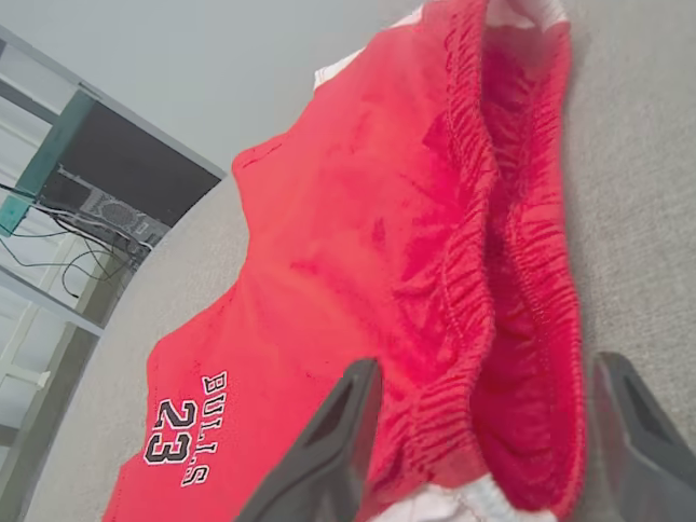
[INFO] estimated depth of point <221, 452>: 26 cm.
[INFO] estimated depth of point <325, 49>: 73 cm.
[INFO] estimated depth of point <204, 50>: 77 cm.
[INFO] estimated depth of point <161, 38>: 76 cm.
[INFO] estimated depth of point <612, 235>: 15 cm.
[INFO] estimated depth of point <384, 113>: 26 cm.
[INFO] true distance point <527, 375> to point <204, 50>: 73 cm.
